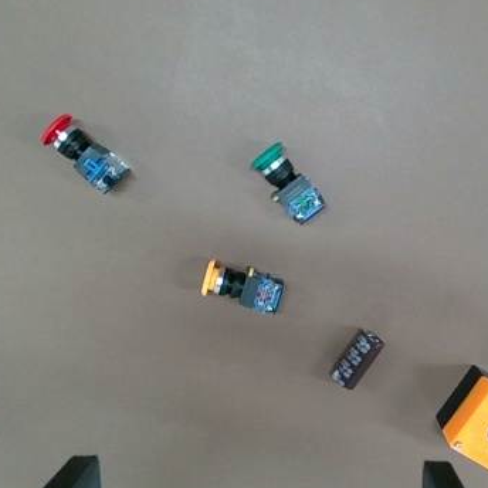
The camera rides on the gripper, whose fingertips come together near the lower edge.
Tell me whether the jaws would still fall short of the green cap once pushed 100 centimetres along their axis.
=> No
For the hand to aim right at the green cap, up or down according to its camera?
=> up
